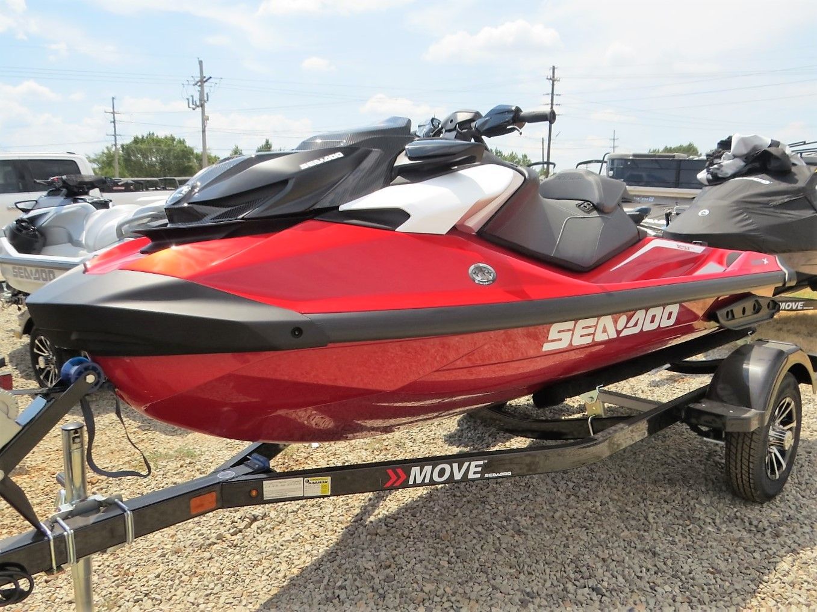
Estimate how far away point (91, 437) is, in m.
1.699
